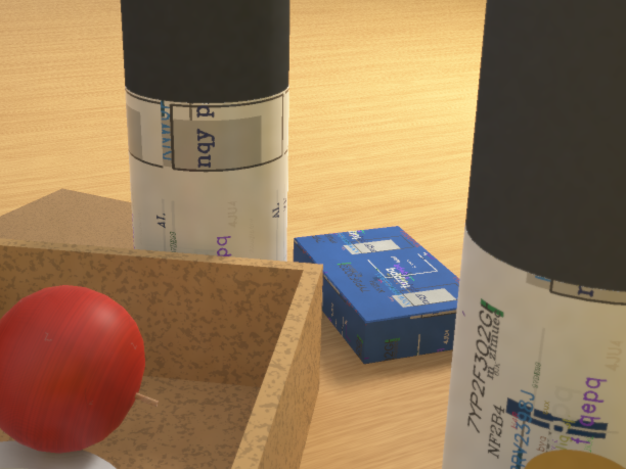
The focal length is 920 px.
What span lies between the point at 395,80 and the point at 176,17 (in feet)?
2.59

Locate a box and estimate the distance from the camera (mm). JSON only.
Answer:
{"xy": [384, 292], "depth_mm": 550}

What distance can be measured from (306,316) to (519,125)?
0.586ft

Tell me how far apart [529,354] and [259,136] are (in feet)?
0.75

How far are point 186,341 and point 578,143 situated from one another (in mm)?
288

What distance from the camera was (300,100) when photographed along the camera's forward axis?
3.576 feet

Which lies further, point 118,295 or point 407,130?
point 407,130

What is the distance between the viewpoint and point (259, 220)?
0.49m

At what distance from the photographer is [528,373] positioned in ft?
0.94

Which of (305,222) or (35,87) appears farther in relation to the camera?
(35,87)

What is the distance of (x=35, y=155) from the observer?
87.0 cm

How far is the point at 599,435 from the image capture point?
0.28 m

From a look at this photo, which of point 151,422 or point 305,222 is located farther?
point 305,222

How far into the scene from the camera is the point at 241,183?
475 mm

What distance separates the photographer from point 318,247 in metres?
0.61

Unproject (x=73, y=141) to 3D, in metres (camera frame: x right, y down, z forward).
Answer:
(-0.241, -0.093, 0.916)

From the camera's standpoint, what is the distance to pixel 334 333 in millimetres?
560

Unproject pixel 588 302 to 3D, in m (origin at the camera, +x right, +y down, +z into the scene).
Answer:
(0.081, 0.020, 0.269)
